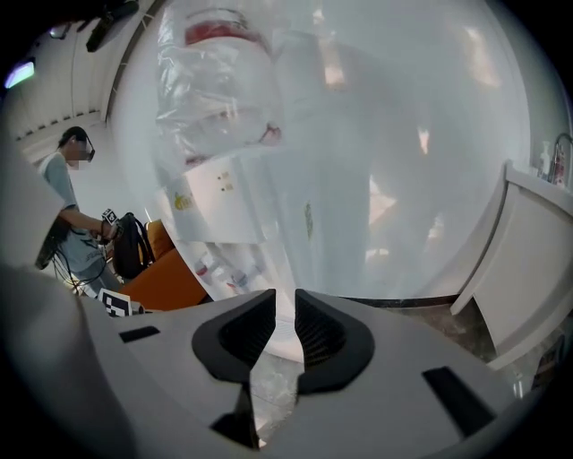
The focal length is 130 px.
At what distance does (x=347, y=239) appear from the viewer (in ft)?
1.615

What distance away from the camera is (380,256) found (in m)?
0.482

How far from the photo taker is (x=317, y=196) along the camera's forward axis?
1.483ft

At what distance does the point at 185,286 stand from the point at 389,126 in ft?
4.080

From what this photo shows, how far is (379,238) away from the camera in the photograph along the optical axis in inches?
17.69

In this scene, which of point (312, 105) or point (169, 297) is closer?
point (312, 105)

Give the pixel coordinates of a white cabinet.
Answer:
[527,261]

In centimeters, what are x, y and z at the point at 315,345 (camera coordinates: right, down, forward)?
(2.1, 8.6, 7.8)

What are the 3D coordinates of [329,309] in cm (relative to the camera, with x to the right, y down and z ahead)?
(2.8, 5.6, 8.0)

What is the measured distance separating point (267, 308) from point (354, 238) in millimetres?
476

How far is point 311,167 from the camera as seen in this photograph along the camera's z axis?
1.350 ft

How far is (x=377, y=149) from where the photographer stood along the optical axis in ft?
1.066

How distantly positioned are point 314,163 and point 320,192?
96 millimetres

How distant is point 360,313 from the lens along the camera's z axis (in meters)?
0.074

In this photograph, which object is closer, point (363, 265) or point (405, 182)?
point (405, 182)

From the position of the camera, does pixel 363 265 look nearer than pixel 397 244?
No

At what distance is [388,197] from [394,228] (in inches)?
4.72

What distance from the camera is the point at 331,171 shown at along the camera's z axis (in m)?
0.399
